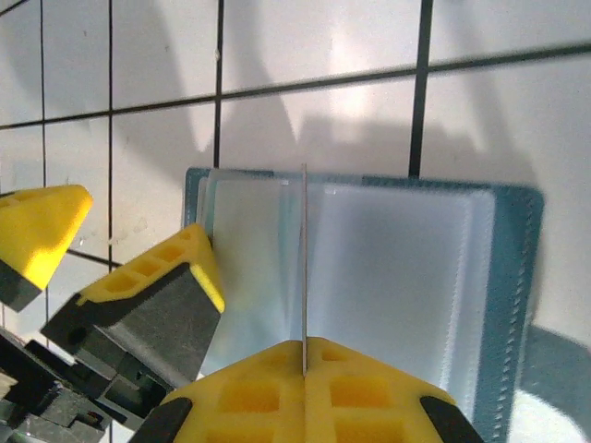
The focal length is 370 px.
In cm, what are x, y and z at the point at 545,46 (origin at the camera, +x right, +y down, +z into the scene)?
(7.4, -5.3, 10.6)

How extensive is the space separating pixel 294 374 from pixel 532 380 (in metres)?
0.09

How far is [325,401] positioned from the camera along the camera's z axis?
63 mm

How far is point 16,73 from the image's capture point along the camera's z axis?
0.32 metres

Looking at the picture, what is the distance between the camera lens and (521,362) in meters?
0.11

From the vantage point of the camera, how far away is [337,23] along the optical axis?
14.3 centimetres

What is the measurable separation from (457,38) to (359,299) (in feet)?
0.32

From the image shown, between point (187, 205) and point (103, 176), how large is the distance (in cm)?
8.9

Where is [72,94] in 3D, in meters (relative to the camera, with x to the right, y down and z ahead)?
(-0.163, -0.096, 0.264)

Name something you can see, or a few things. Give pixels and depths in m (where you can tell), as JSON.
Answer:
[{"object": "holder", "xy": [388, 278], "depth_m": 0.135}, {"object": "card", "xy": [304, 259]}]

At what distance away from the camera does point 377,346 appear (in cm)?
13.9

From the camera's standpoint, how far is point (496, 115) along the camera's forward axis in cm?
11.4

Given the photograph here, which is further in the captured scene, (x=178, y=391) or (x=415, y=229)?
(x=415, y=229)

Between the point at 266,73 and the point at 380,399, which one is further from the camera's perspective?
the point at 266,73

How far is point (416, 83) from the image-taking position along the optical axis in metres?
0.13

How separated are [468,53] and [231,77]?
106 millimetres

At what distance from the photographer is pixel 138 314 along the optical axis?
0.399 ft

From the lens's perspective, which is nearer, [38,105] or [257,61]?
[257,61]
